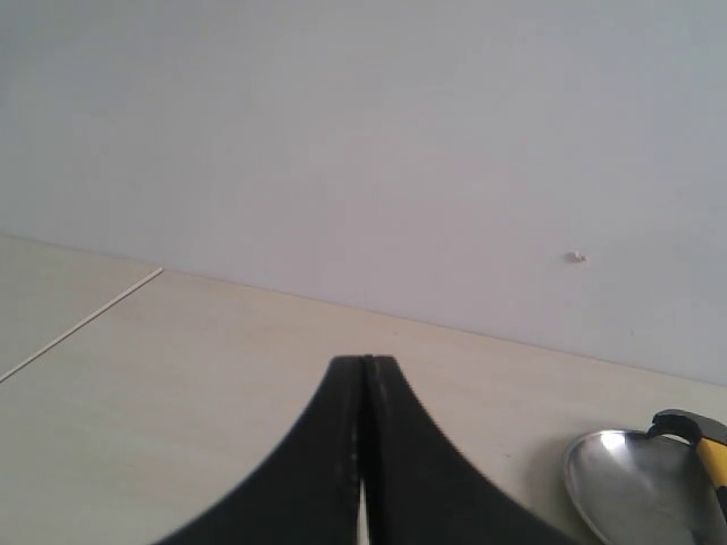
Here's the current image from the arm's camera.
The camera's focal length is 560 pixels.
Find the distance between point x=709, y=131 and the camera. Tell me briefly.
Point x=709, y=131 is at a depth of 57.7 cm.
Could you estimate how far point x=685, y=476 is from the camera? Tell me briefly.
Point x=685, y=476 lies at roughly 49.1 cm from the camera.
From this vantage point, how far off is point x=144, y=451? Tell me briefly.
The camera is separated from point x=144, y=451 by 42.9 cm.
How far is point x=425, y=125 from where the picture was taken? Tell me briefly.
Judging by eye, point x=425, y=125 is 61.9 cm from the camera.
